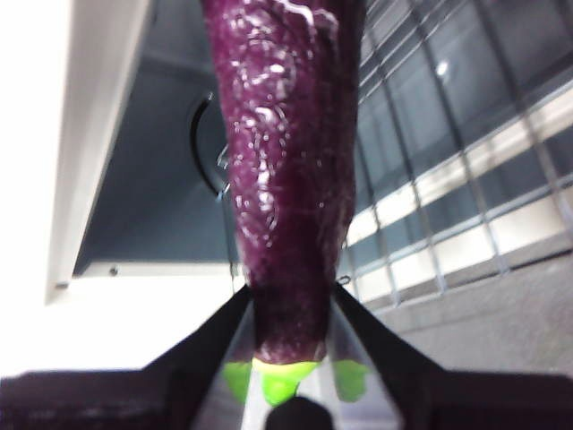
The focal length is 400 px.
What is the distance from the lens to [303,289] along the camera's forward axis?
0.357 feet

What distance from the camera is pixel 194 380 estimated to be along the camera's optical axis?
68mm

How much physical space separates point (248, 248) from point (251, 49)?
0.049m

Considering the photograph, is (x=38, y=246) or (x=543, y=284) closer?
(x=38, y=246)

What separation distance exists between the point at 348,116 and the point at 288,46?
0.022m

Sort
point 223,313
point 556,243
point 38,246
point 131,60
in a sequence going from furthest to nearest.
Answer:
point 556,243, point 38,246, point 223,313, point 131,60

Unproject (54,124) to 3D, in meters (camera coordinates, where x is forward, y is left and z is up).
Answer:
(0.094, 0.056, 0.021)

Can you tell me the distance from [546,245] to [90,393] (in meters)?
0.194

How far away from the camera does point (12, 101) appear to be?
103 mm

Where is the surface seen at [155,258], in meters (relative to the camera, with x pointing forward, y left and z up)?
(0.304, 0.104, -0.034)

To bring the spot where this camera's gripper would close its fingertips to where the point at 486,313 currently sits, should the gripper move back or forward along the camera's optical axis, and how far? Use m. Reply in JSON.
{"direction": "forward", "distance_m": 0.076}

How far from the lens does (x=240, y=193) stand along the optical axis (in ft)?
0.327

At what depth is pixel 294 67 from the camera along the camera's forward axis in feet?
0.276

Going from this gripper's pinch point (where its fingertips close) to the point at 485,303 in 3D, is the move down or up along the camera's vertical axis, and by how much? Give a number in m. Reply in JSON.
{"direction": "down", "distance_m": 0.021}

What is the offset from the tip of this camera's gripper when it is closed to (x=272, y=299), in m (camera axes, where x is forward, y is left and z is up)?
(-0.023, 0.006, 0.002)

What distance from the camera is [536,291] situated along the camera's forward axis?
0.621 feet

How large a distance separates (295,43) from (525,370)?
0.615 ft

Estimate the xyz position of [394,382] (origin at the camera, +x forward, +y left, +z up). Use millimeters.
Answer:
(73, -18, -30)

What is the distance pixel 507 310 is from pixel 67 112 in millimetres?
203

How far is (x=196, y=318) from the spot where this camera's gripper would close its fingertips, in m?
0.199

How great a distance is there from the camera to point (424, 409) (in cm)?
6.1

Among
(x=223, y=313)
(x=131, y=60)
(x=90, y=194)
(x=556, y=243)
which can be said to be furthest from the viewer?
(x=556, y=243)

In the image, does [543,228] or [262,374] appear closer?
[262,374]

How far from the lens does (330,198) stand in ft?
0.328

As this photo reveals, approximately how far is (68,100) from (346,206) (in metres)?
0.069

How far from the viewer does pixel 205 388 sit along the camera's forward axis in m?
0.073

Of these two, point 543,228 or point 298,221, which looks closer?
point 298,221
